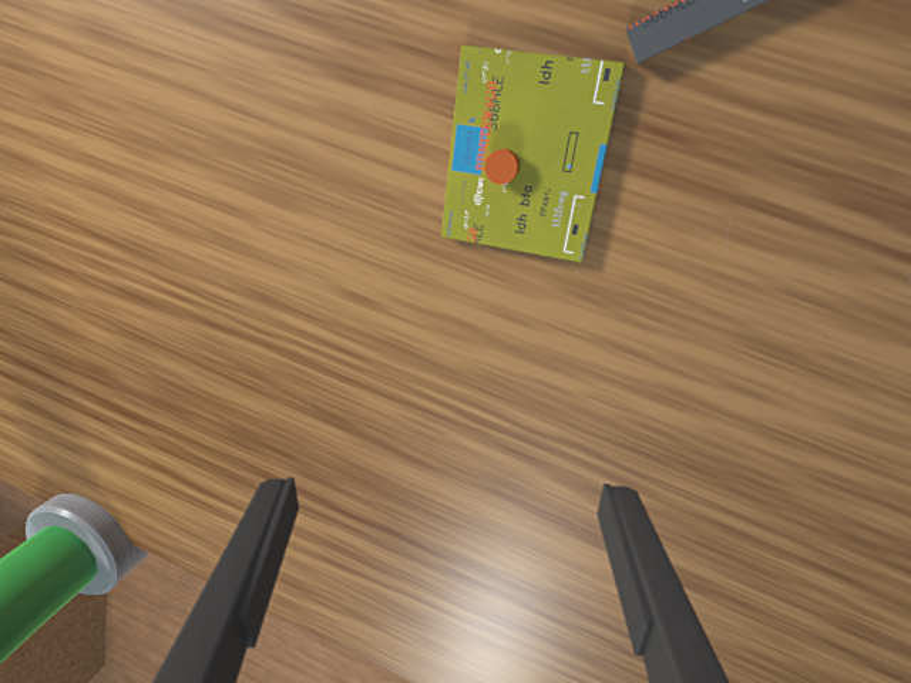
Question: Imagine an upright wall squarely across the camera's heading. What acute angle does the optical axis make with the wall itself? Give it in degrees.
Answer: 27

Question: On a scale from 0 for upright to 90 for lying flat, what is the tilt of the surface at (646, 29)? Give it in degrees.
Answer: 90

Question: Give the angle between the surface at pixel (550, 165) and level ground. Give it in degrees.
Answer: 0

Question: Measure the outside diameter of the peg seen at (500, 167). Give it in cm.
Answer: 1.5

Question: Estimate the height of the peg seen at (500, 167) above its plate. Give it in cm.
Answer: 0.8

